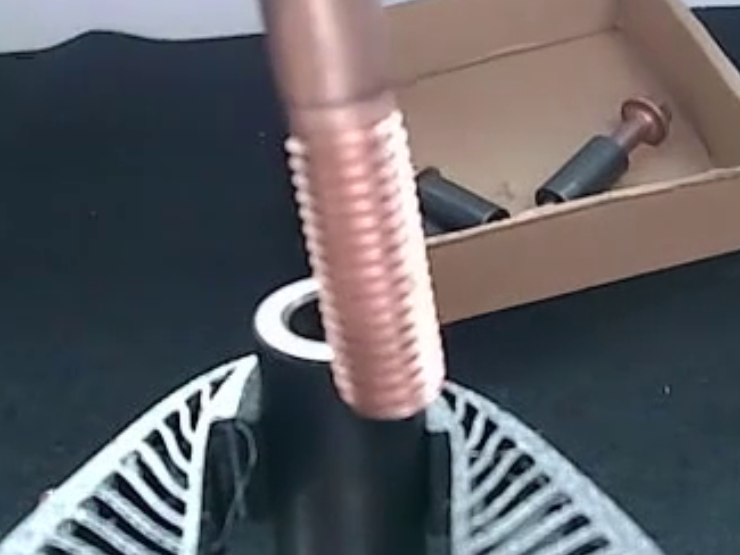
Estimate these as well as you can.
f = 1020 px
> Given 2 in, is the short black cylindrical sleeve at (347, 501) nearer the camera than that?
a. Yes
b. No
b
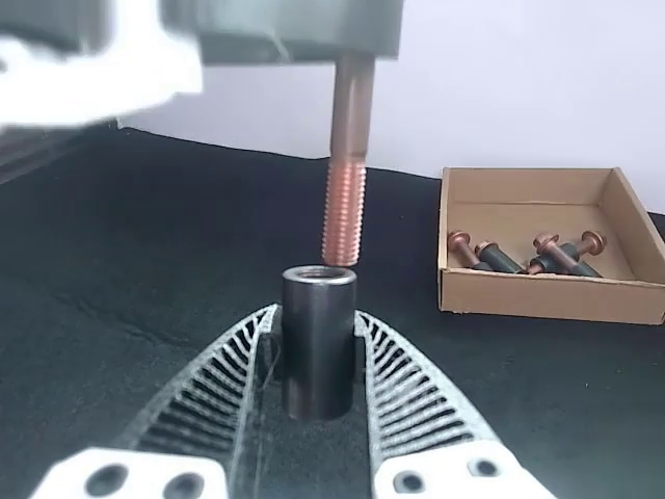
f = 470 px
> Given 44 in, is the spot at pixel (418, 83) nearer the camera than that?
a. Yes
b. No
a
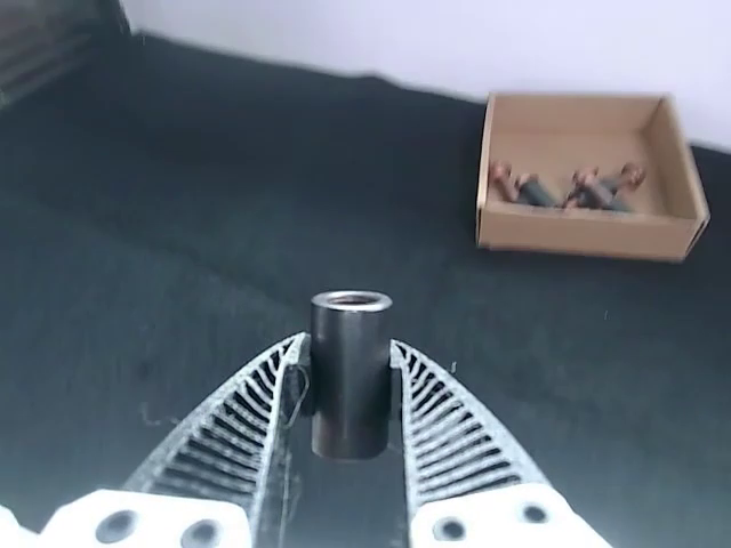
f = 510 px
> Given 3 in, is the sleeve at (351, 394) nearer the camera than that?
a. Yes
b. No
b
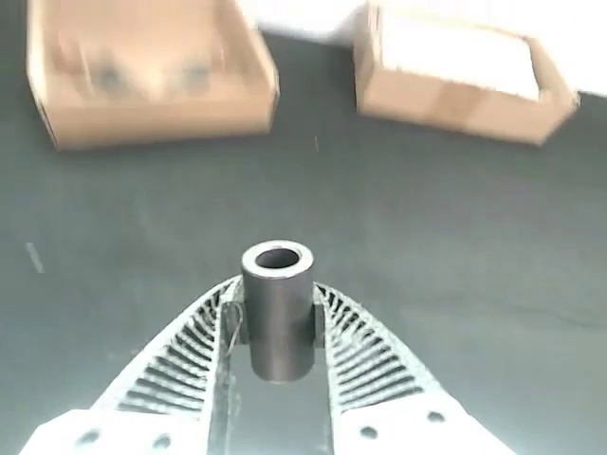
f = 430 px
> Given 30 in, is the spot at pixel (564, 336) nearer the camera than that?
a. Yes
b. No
a
